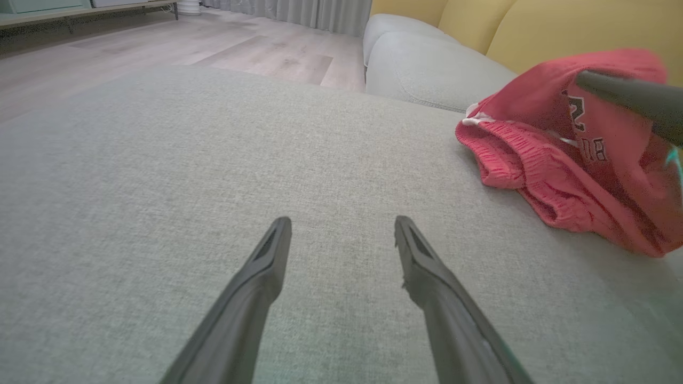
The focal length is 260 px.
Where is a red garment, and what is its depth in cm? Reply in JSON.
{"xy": [560, 160], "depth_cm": 19.4}
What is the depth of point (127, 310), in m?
0.12
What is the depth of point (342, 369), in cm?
12.0
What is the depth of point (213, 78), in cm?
34.7
